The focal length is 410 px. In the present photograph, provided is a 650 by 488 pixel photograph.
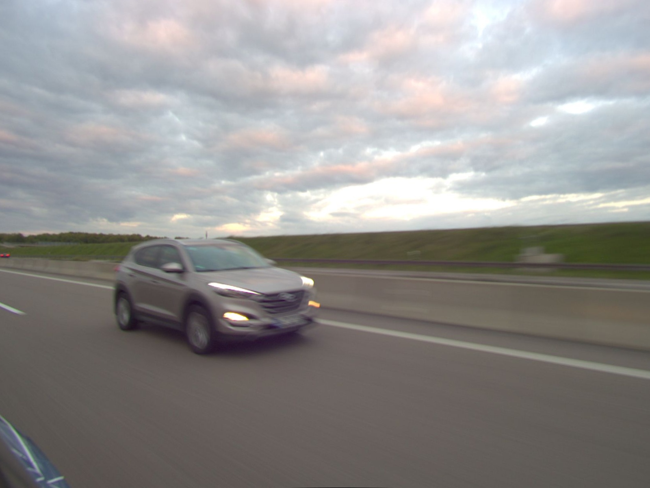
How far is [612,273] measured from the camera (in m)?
22.7

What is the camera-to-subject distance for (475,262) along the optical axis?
29381 millimetres

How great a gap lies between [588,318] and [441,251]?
90.6ft

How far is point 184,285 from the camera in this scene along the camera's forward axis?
8800 mm

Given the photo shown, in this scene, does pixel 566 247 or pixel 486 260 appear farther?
pixel 486 260

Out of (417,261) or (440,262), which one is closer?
(417,261)

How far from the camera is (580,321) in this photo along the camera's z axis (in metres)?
5.94

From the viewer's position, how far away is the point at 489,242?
30.9 meters

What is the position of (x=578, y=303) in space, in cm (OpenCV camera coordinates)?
(387, 88, 601)

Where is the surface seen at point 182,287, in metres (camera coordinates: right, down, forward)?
(-2.99, 0.89, 8.70)

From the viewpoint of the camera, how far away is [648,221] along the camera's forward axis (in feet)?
82.3

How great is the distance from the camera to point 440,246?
110 ft

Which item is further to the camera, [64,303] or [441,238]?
[441,238]

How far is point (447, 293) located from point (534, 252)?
21.5 m

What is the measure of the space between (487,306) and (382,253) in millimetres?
29401

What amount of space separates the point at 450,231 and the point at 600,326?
3078 centimetres

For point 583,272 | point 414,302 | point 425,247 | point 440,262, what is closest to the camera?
point 414,302

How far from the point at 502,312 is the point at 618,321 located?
1642 mm

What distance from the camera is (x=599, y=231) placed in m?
26.4

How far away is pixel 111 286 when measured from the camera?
8.13m

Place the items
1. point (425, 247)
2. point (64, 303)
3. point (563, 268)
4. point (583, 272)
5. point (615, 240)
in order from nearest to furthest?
point (64, 303), point (563, 268), point (583, 272), point (615, 240), point (425, 247)

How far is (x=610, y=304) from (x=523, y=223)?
28.0m

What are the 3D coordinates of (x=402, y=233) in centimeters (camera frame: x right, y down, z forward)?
(751, -99, 3878)
